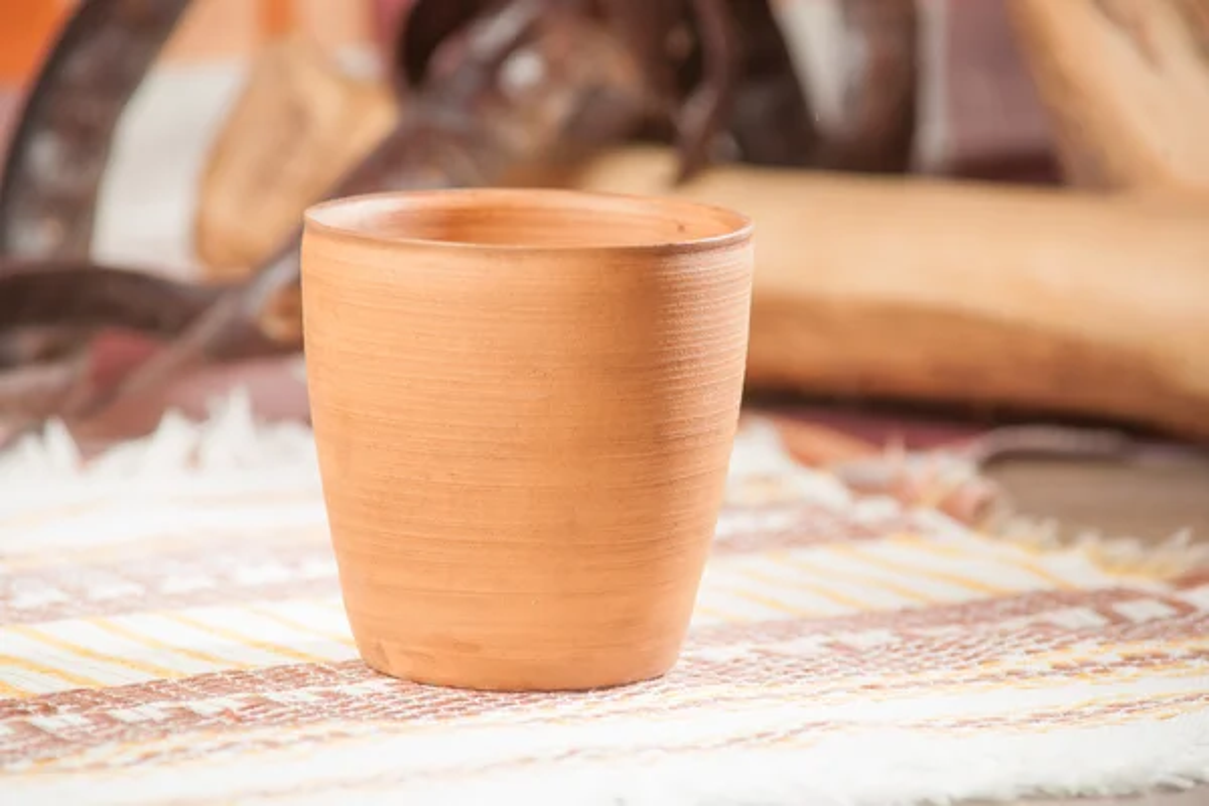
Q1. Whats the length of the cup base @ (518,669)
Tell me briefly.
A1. Somewhere around 62mm.

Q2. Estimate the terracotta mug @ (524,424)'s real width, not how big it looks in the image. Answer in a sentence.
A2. It measures about 83mm.

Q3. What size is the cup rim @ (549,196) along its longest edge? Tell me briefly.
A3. around 92mm

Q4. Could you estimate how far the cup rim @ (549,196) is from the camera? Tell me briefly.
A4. Approximately 652mm.

